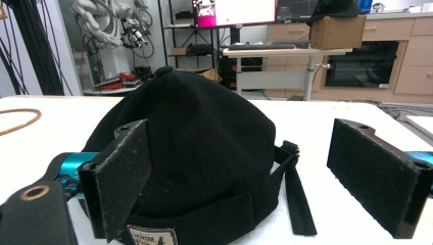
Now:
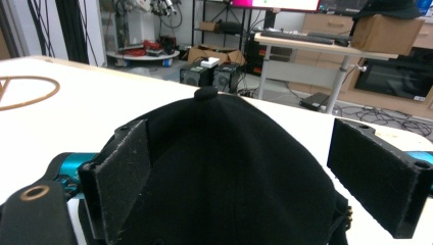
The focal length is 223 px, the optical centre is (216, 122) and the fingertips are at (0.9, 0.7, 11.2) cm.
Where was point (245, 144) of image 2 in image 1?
[195, 95]
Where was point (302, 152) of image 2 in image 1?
[246, 103]
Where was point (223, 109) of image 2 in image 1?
[176, 77]
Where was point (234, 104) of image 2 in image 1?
[185, 74]
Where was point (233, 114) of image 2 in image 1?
[184, 79]
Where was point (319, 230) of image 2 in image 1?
[262, 152]
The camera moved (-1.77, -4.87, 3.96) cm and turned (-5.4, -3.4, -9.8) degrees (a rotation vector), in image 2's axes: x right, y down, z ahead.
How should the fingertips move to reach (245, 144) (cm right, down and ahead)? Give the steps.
Match in image 1: (195, 95)
Lens distortion: small
With the camera's turn undone = (195, 95) rotated by (5.4, 3.4, 9.8) degrees = (215, 71)
Disparity in y = 71 - 144 = -73 px
Pixels from centre = 71 - 122 = -51 px
Depth = (focal length * move down - pixels from centre * move ahead) / disparity = (223 * (-4.87) - (-51) * 3.96) / (-73) = (-1086.01 - (-201.96)) / (-73) = -884.05 / (-73) = 12.1 cm
Right of the camera = (x - centre x) * depth / focal length = (245 - 216) * 12.1 / 223 = 1.6 cm
Down from the camera = (y - centre y) * depth / focal length = (144 - 122) * 12.1 / 223 = 1.2 cm
Offset = (right, down, depth) - fingertips = (1.6, 1.2, 12.1) - (0.9, 0.7, 11.2) = (0.7, 0.5, 0.9) cm
Between the fingers? maybe
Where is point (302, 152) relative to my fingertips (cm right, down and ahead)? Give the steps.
Match in image 1: (246, 103)
Lens distortion: small
With the camera's turn undone = (246, 103) rotated by (5.4, 3.4, 9.8) degrees = (265, 88)
Disparity in y = 88 - 152 = -64 px
Pixels from centre = 88 - 122 = -34 px
Depth = (focal length * move down - pixels from centre * move ahead) / disparity = (223 * (-4.87) - (-34) * 3.96) / (-64) = (-1086.01 - (-134.64)) / (-64) = -951.37 / (-64) = 14.9 cm
Right of the camera = (x - centre x) * depth / focal length = (302 - 216) * 14.9 / 223 = 5.7 cm
Down from the camera = (y - centre y) * depth / focal length = (152 - 122) * 14.9 / 223 = 2.0 cm
Offset = (right, down, depth) - fingertips = (5.7, 2.0, 14.9) - (0.9, 0.7, 11.2) = (4.8, 1.3, 3.7) cm
Between the fingers? no
